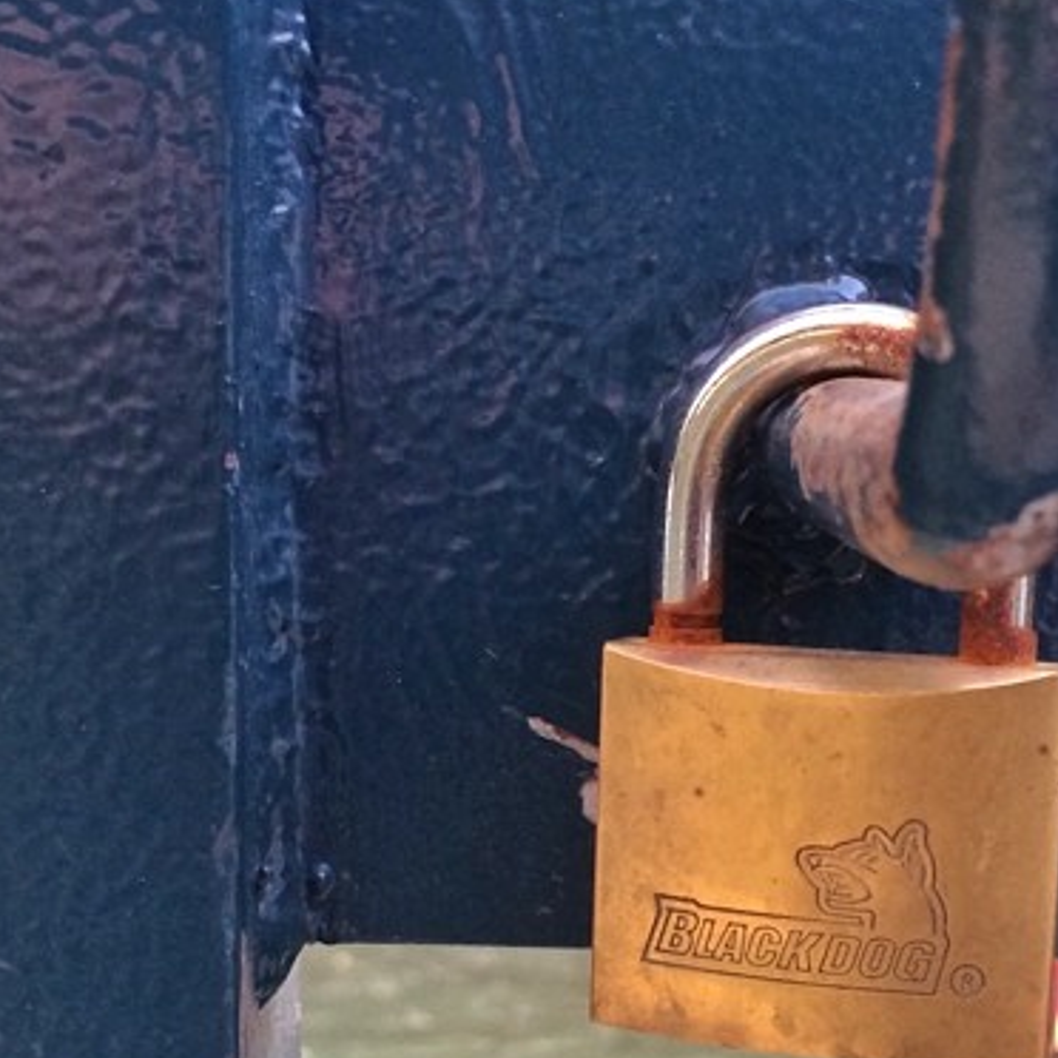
Determine the distance from the brass padlock seen at x=826, y=797 to point x=351, y=365. Roughly is fine. 6 centimeters
Estimate depth: the brass padlock seen at x=826, y=797. Roughly is fine. 25 centimeters
Is the separation between the padlock shackle seen at x=735, y=416 and the camera under 50 centimeters? Return a boolean. true
Let me know the depth of point x=351, y=365. Roughly is fine. 27 centimeters
How far from the camera would you say point x=530, y=883 is? Roughly is fine. 27 centimeters
